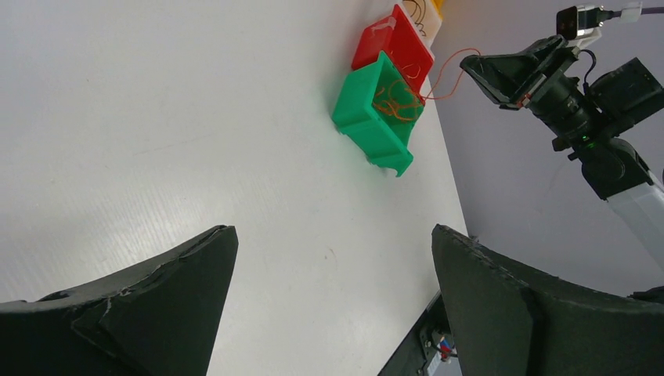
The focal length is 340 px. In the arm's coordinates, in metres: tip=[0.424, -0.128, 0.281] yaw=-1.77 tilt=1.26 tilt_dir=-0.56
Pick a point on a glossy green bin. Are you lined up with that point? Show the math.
Glossy green bin: at (359, 106)
Where the gripper would land if lowered vertically: (135, 250)
Error right in the image: about 0.247 m
Error up in the image: about 0.216 m
Image right, in the arm's axes = (cos(yaw), sin(yaw)) = (cos(-1.77), sin(-1.77)) = (-0.198, -0.980)
Image up, in the arm's axes = (-sin(yaw), cos(yaw)) = (0.980, -0.198)
Move = error right * image right + error up * image up = 0.247 * (-0.198, -0.980) + 0.216 * (0.980, -0.198) = (0.163, -0.285) m
Goal = tip + move = (0.424, -0.128) + (0.163, -0.285) = (0.587, -0.413) m
Distance to move = sqrt(0.163^2 + (-0.285)^2) = 0.328 m
Lined up (within 0.02 m)? 0.328 >= 0.02, so no
